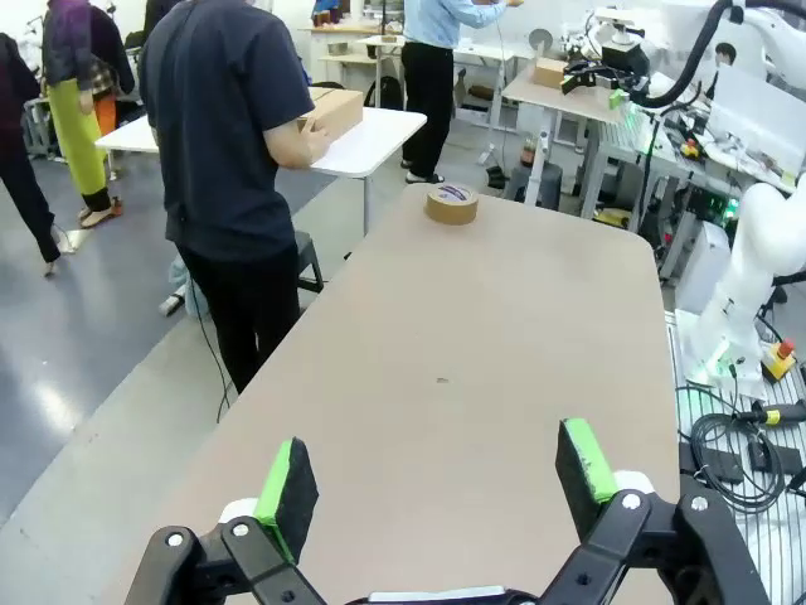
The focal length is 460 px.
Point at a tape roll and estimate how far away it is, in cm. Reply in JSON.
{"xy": [451, 204], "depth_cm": 91.7}
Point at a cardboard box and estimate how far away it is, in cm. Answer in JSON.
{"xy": [336, 112], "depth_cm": 127.1}
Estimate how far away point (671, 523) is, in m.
0.09
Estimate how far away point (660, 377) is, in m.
0.64
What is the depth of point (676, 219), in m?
2.31
